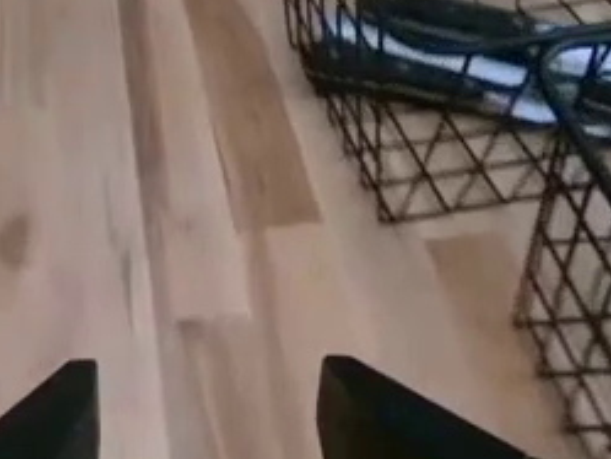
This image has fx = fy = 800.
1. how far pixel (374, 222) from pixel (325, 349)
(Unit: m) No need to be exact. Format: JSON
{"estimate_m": 0.08}
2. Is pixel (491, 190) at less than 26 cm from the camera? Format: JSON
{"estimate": false}
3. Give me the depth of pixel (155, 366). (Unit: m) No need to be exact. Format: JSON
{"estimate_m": 0.34}
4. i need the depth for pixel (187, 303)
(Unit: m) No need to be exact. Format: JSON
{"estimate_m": 0.36}
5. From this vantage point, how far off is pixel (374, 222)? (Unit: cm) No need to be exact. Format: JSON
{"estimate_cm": 40}
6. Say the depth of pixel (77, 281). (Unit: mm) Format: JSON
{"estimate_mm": 363}
